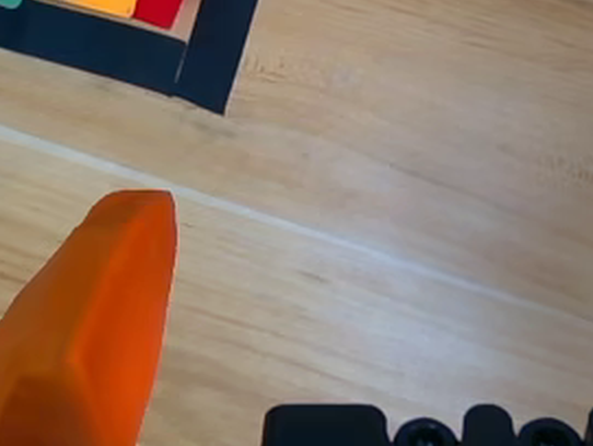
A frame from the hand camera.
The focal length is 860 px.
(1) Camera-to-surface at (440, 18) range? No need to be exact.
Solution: approximately 27 cm
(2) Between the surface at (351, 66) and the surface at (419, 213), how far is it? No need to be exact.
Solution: approximately 5 cm
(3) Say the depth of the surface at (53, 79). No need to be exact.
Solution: approximately 31 cm
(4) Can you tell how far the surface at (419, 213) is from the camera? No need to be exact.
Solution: approximately 28 cm
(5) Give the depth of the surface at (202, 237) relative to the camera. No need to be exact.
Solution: approximately 30 cm
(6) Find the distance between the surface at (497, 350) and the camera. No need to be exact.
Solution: approximately 28 cm
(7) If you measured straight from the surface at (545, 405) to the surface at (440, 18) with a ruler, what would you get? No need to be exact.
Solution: approximately 13 cm
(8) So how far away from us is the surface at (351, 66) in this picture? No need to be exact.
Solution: approximately 28 cm
